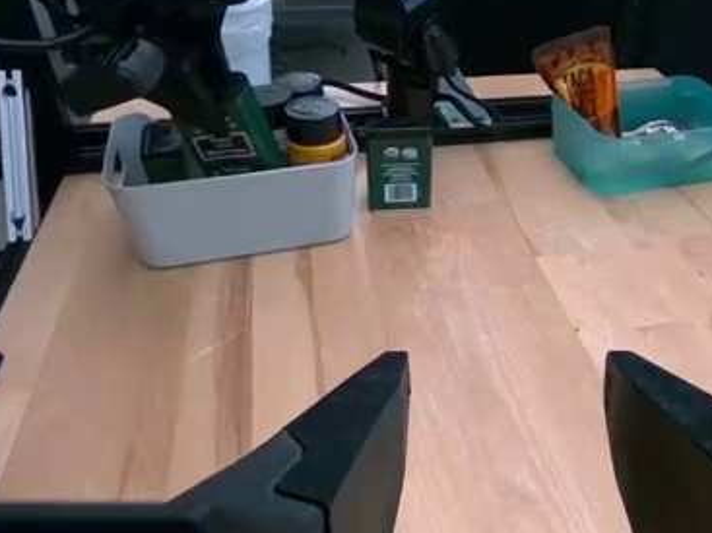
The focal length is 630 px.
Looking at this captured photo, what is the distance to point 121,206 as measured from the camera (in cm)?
50.2

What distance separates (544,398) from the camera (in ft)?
1.328

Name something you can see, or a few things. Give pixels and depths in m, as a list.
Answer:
- white bin (231, 204): 0.514 m

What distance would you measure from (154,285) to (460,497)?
11.67 inches

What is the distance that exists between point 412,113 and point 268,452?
2.028 ft

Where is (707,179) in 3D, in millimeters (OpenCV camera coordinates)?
(362, -91, 601)

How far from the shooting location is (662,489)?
76 mm

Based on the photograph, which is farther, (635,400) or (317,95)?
(317,95)

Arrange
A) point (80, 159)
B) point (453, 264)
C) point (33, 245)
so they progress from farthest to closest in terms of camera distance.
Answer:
1. point (80, 159)
2. point (33, 245)
3. point (453, 264)

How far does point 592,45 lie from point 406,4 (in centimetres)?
18.7

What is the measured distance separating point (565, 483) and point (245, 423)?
200mm

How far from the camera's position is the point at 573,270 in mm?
507

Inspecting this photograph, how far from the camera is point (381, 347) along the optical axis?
0.451m

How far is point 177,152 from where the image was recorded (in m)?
0.519

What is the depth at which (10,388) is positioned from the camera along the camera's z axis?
0.443 metres

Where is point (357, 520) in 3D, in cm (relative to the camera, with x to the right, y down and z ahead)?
(0.0, 2.8, 7.1)

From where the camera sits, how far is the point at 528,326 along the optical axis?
0.458 meters

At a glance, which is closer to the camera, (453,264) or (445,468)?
(445,468)
